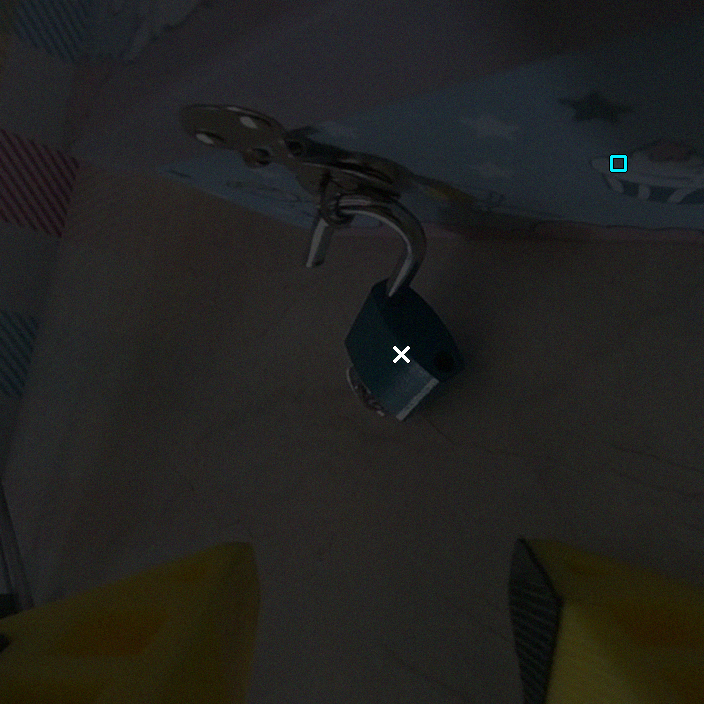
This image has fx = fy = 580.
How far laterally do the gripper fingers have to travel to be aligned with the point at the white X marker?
right by 0.3 cm
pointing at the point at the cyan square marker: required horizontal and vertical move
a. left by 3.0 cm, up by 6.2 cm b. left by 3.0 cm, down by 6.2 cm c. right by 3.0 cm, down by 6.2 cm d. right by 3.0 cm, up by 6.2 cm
d
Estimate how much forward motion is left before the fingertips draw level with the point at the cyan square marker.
0.9 cm
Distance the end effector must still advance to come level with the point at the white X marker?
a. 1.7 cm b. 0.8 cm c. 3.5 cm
c
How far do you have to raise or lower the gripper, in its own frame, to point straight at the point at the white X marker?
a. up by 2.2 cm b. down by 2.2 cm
a
